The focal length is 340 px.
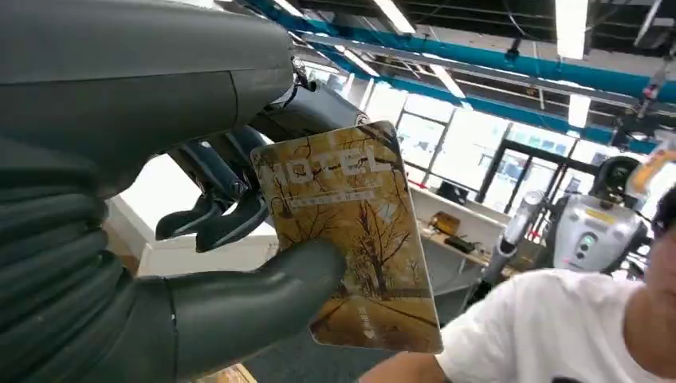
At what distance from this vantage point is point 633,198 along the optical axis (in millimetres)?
1451

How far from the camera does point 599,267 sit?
1.449 meters

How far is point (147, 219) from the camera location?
1.437ft
